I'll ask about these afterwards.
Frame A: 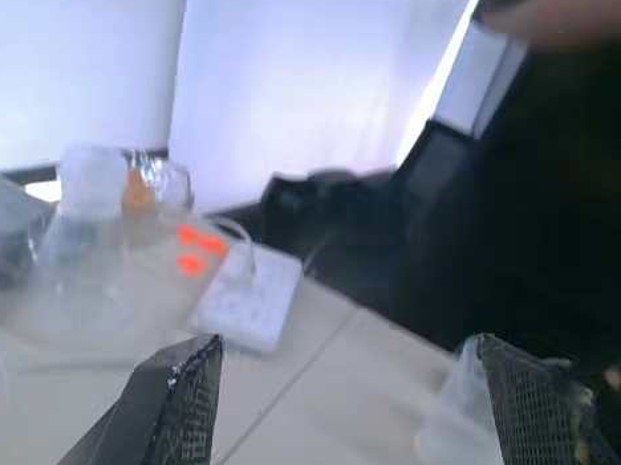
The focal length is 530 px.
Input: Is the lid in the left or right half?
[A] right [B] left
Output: [B]
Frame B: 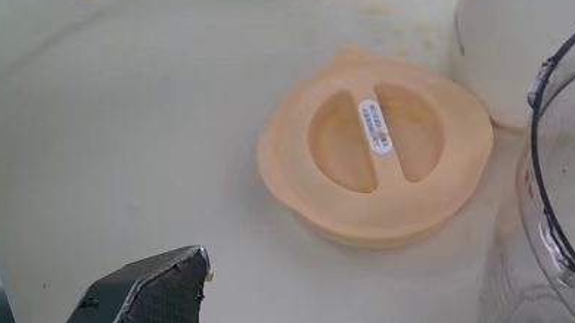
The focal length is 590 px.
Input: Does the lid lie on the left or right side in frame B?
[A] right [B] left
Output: [A]
